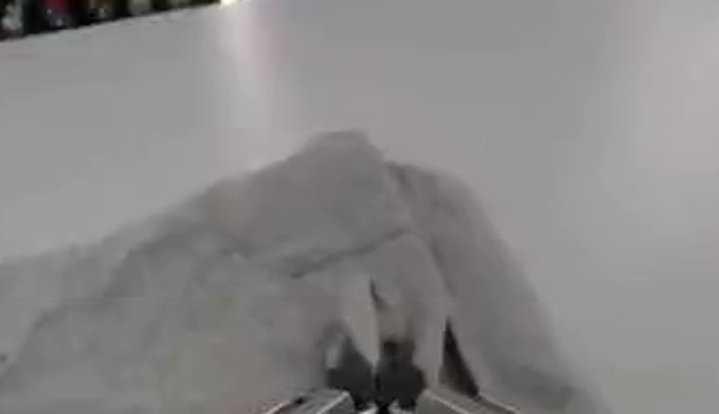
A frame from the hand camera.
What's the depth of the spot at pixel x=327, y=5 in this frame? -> About 52.8 centimetres.
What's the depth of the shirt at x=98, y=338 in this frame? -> About 24.9 centimetres.
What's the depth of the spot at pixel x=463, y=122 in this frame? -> About 37.1 centimetres.
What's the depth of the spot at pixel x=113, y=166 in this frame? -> About 36.1 centimetres.
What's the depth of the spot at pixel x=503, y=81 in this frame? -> About 40.4 centimetres.
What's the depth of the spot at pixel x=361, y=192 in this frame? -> About 29.5 centimetres.
